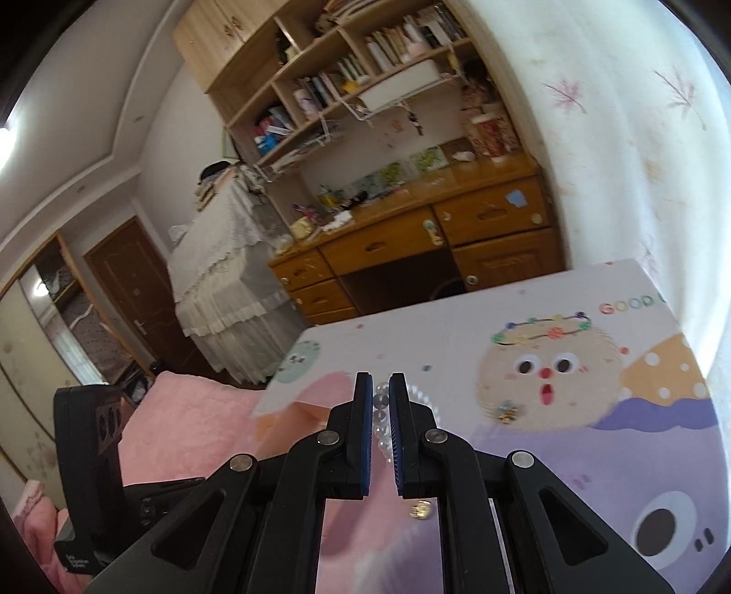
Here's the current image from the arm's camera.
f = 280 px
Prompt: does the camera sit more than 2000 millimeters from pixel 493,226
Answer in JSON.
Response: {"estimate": false}

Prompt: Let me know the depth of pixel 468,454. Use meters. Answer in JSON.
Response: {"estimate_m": 0.068}

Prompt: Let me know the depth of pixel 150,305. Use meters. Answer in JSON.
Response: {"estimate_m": 2.557}

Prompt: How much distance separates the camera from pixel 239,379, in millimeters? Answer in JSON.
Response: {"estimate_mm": 2037}

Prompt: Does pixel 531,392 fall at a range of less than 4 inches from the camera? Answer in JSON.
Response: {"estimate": false}

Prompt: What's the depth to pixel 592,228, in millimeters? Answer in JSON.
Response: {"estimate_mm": 349}

